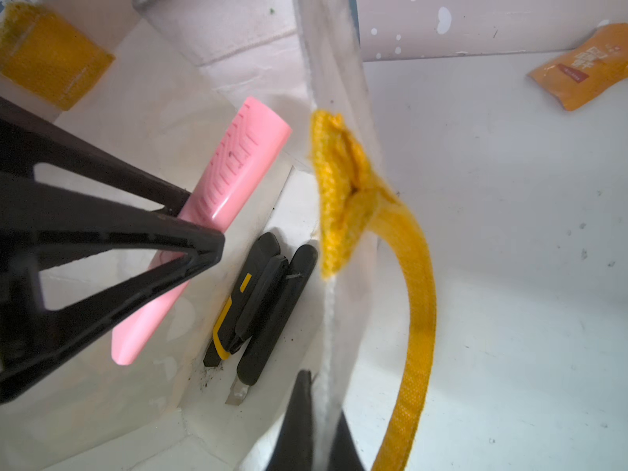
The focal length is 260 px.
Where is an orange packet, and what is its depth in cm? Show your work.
Position in the image: (617, 54)
Edges: (585, 42), (608, 86)
Span in the image = sqrt((608 - 585)**2 + (86 - 42)**2) = 50 px
Real span ~ 5.3 cm
Depth = focal length * real span / span in the image = 260 * 5.3 / 50 = 27.6 cm
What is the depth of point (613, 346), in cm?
20.4
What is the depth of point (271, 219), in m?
0.335
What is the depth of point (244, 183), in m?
0.111
